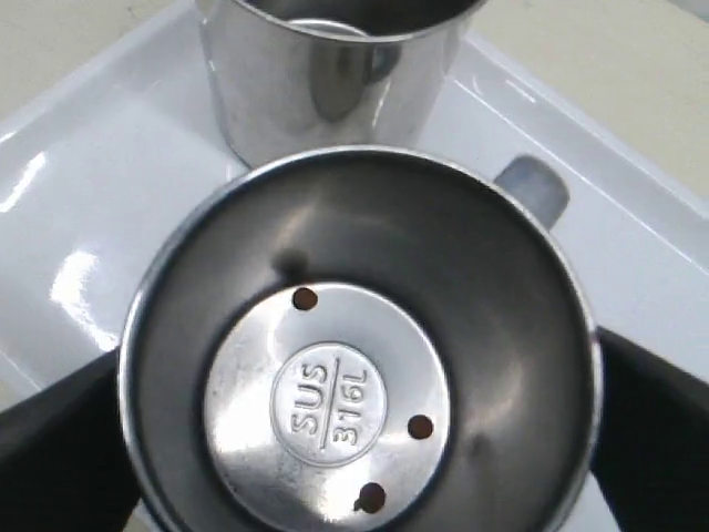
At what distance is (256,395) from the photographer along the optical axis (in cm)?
12.7

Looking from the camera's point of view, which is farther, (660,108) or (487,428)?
(660,108)

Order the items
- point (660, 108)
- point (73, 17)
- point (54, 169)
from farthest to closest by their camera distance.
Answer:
point (660, 108) > point (73, 17) > point (54, 169)

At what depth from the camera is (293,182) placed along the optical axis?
113 mm

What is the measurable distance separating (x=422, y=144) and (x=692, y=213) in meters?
0.11

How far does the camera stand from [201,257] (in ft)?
0.35

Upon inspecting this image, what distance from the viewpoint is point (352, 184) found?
11.7 centimetres

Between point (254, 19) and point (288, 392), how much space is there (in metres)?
0.09

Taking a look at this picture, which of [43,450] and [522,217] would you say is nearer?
[43,450]

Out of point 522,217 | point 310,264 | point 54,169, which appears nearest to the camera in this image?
point 522,217

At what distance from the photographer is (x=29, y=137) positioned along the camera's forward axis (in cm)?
19.2

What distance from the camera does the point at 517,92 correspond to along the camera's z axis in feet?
0.78

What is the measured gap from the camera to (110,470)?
95 millimetres

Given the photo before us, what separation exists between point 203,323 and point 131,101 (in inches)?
4.95

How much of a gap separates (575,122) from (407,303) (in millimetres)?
137

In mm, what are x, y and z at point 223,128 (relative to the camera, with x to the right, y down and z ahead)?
(-48, -43, 201)

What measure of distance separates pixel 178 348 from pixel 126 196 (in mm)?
101

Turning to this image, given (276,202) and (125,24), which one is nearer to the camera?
(276,202)

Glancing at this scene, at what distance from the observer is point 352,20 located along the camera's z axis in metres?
0.23

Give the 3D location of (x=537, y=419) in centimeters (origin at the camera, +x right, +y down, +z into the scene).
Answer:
(3.6, 3.5, 10.9)

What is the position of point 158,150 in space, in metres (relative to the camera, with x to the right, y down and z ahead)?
(-0.072, -0.035, 0.203)

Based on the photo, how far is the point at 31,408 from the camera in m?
0.08

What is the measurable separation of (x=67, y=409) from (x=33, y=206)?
0.425 ft
